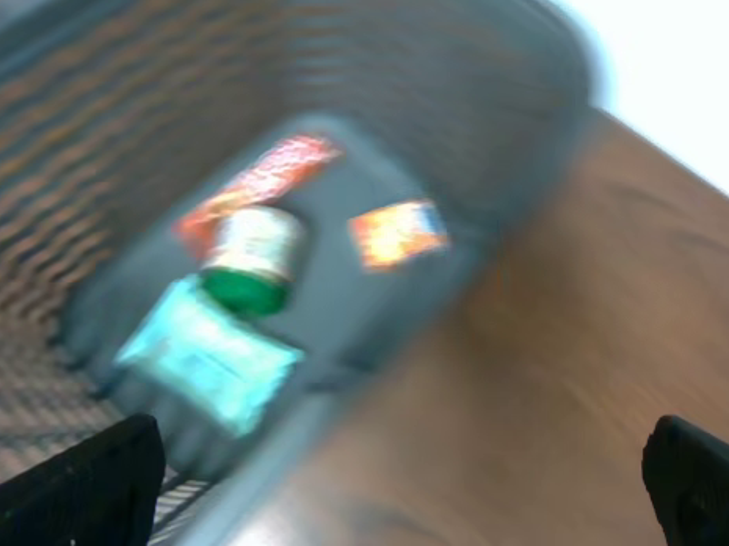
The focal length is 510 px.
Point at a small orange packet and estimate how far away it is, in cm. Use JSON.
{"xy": [397, 232], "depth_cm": 49.6}
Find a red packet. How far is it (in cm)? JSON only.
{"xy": [268, 173], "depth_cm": 51.6}
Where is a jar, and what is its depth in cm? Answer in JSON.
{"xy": [253, 261], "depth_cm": 43.3}
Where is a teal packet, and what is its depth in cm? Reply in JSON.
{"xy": [209, 358], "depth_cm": 43.8}
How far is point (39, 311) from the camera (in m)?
0.426
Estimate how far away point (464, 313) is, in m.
0.539
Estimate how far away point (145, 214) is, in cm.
46.6
